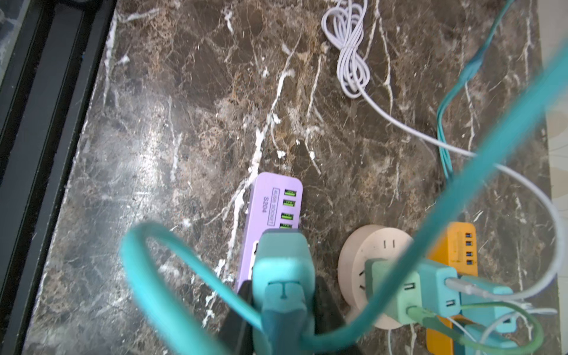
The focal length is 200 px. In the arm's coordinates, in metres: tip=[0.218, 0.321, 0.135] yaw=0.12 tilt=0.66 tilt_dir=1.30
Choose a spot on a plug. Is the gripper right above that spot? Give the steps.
Plug: pixel (284, 261)
Going straight down, the gripper lands at: (253, 247)
Offset right in the image ≈ -0.003 m
Offset up in the image ≈ 0.015 m, ignoring height (the point only appears below the landing spot because of the viewpoint)
Image right, in the arm's axes = (cos(yaw), sin(yaw)) = (cos(0.12), sin(0.12)) = (0.993, 0.120)
Image up, in the arm's axes = (-sin(yaw), cos(yaw)) = (-0.120, 0.993)
Move = offset right × image right + offset up × image up = -0.003 × (0.993, 0.120) + 0.015 × (-0.120, 0.993) = (-0.005, 0.015) m
Goal = tip + move = (0.218, 0.321) + (-0.005, 0.015) = (0.213, 0.336) m
Length of the move = √((-0.005)² + 0.015²) = 0.016 m
Lined up (within 0.02 m)? 0.016 < 0.02, so yes
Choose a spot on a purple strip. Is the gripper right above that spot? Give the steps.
Purple strip: pixel (270, 209)
Going straight down, the gripper lands at: (253, 247)
Offset right in the image ≈ 0.015 m
Offset up in the image ≈ 0.032 m
Image right, in the arm's axes = (cos(yaw), sin(yaw)) = (cos(0.12), sin(0.12)) = (0.993, 0.120)
Image up, in the arm's axes = (-sin(yaw), cos(yaw)) = (-0.120, 0.993)
Move = offset right × image right + offset up × image up = 0.015 × (0.993, 0.120) + 0.032 × (-0.120, 0.993) = (0.011, 0.034) m
Goal = tip + move = (0.218, 0.321) + (0.011, 0.034) = (0.229, 0.355) m
Length of the move = √(0.011² + 0.034²) = 0.036 m
Lined up (within 0.02 m)? 0.036 ≥ 0.02, so no
